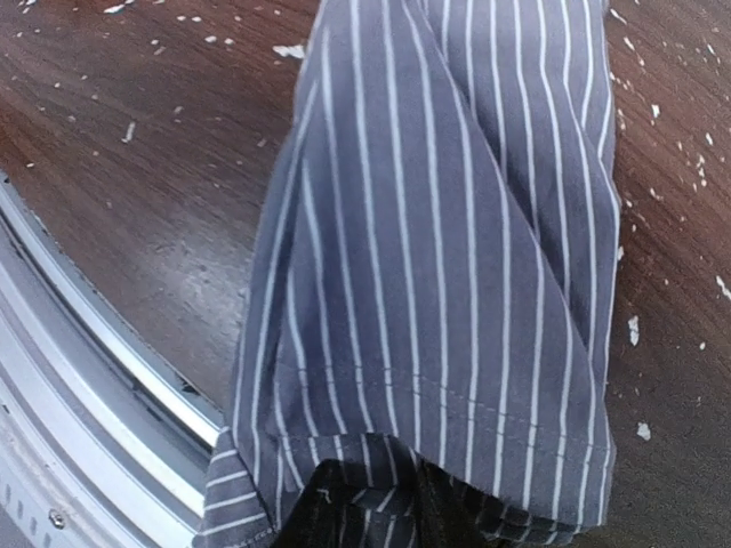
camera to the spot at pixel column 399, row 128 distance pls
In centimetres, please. Somewhere near 10 centimetres.
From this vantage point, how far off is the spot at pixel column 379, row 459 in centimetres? Around 10 centimetres.
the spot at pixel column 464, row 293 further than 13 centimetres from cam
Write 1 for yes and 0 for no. 0
